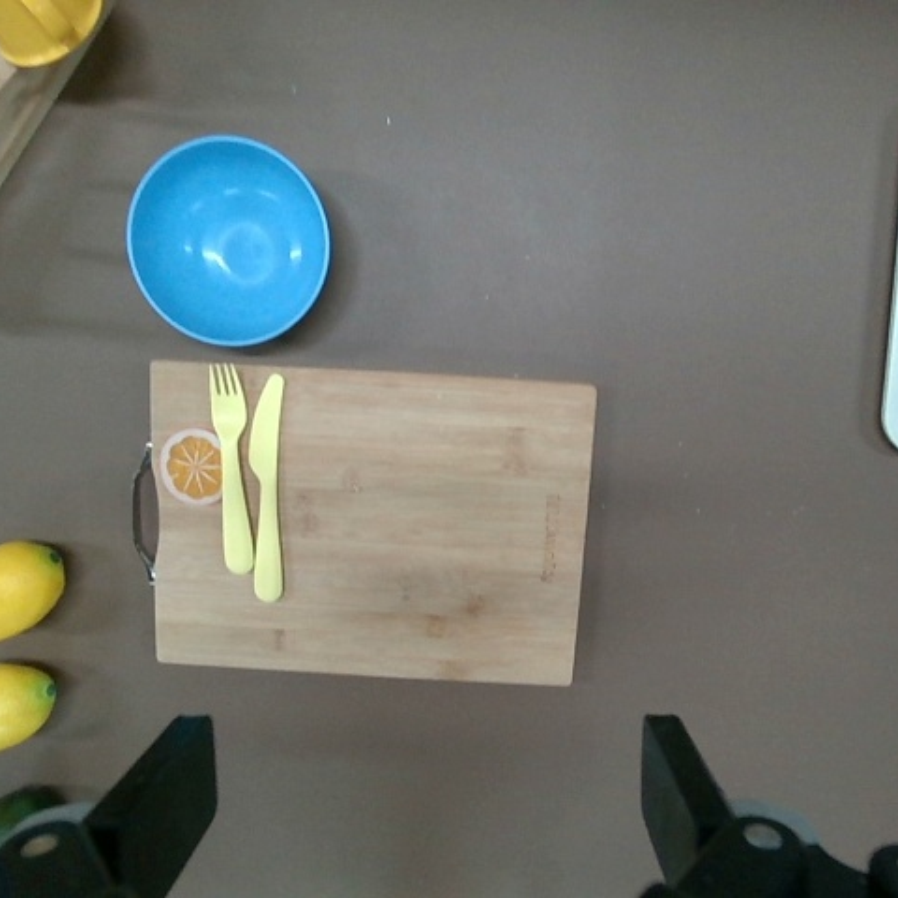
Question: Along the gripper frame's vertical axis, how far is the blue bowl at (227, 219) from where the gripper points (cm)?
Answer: 19.9 up

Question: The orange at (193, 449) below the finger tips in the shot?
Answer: no

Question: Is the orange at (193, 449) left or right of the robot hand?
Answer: left

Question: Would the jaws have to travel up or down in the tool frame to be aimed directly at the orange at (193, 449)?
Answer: up

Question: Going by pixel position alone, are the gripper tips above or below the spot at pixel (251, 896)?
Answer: above

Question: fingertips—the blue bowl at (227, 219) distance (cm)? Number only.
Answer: 44.7

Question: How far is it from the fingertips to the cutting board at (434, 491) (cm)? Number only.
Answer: 38.4

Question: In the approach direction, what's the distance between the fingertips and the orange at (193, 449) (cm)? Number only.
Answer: 37.8

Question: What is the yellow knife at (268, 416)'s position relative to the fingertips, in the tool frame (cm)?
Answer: 14.3 to the left, 5.9 up and 37.6 forward

